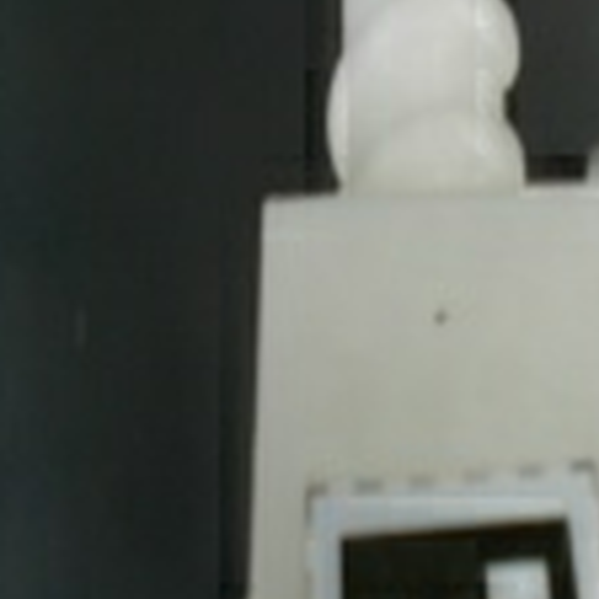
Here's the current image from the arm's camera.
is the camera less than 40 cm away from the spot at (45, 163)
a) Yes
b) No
a) Yes

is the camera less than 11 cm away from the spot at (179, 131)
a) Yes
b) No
b) No

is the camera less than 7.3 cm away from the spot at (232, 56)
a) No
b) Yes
a) No

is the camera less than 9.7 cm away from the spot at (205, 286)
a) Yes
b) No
b) No

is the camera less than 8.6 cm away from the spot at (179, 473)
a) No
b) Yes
a) No

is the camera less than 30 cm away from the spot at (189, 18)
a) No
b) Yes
b) Yes

